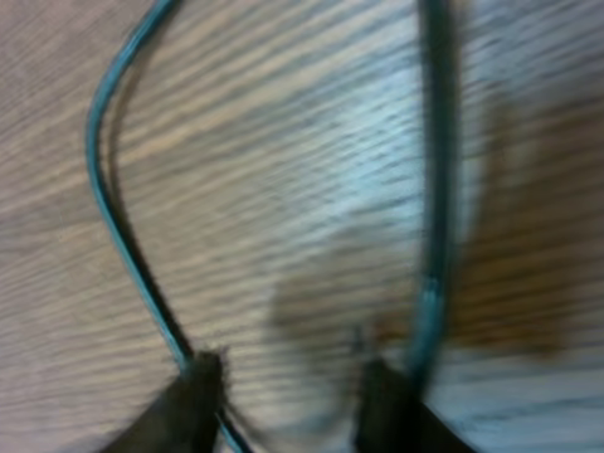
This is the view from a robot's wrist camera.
In this image, the depth of the spot at (347, 317) is roughly 4.3 inches.
In this image, the depth of the spot at (142, 282) is roughly 5.3 inches.
In this image, the depth of the spot at (55, 419) is roughly 6.9 inches.
